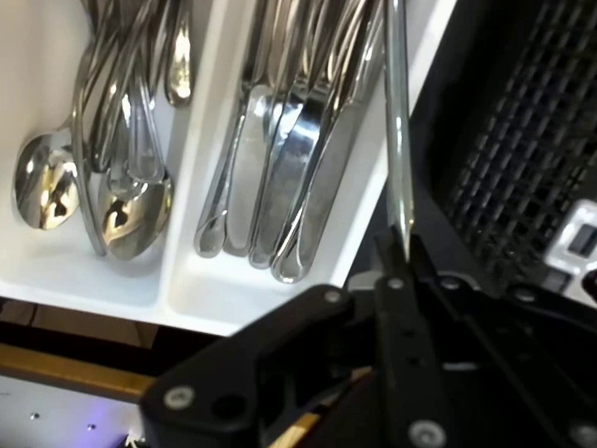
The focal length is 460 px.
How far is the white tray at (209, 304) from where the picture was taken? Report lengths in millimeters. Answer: 285 mm
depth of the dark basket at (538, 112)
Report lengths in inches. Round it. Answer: 8 in
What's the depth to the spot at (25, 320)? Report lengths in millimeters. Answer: 346 mm
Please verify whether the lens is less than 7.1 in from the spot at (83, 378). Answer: No
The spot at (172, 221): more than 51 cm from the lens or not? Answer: No
